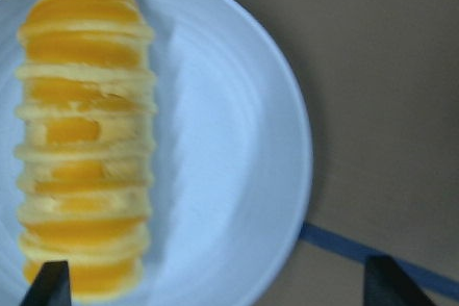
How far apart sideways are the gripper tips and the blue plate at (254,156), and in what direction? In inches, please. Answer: 1.1 in right
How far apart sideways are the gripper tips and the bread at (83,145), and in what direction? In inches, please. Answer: 2.1 in left
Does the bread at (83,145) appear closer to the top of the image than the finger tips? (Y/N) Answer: Y
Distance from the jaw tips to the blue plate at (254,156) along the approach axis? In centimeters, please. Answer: 9.2 cm
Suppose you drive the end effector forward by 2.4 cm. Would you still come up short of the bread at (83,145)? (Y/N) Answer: Y
